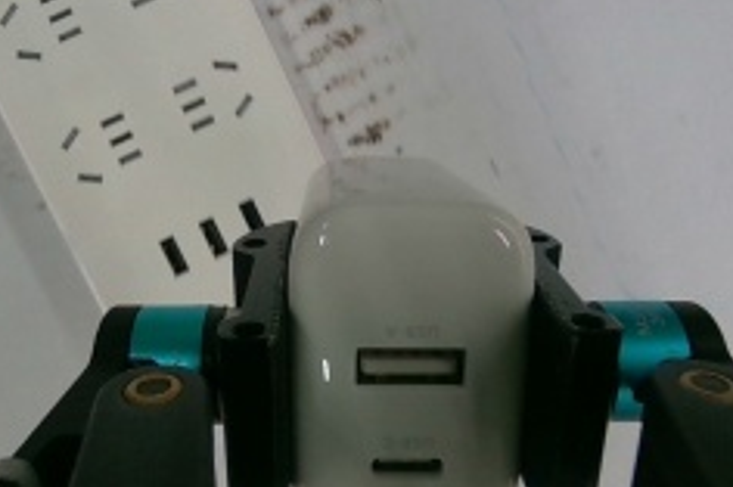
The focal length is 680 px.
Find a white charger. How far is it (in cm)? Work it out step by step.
Position in the image: (414, 259)
Edge pixels: (296, 367), (523, 367)
Size in pixels = 523 - 296 = 227 px
True size ≈ 2.9 cm
Distance = focal length × true size / size in pixels = 680 × 2.9 / 227 = 8.7 cm
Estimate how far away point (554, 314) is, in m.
0.083
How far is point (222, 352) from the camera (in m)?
0.079
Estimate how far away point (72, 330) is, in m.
0.246
